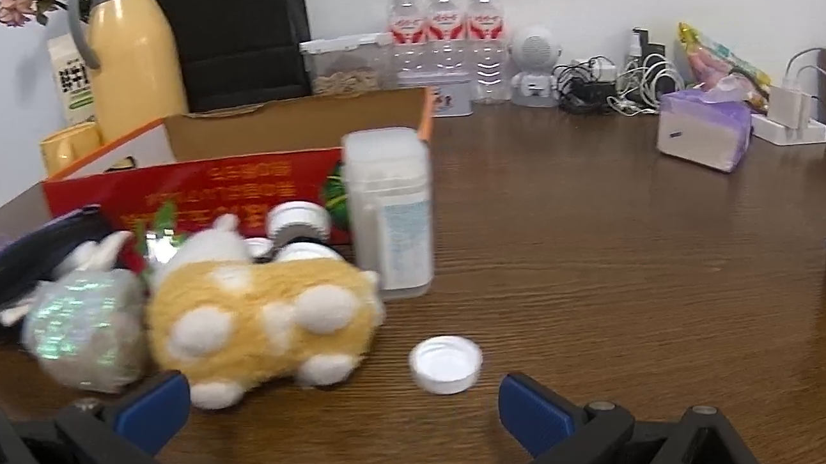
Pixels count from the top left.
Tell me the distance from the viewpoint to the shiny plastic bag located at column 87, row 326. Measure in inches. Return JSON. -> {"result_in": 7.6}
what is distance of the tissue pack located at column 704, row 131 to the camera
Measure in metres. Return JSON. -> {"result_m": 0.387}
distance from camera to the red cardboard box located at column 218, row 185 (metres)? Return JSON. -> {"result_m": 0.320}
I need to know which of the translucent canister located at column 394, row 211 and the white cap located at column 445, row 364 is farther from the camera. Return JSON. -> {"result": "translucent canister"}
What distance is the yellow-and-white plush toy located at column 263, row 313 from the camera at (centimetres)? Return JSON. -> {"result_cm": 19.1}
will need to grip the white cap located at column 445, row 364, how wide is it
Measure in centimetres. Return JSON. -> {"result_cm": 3.2}
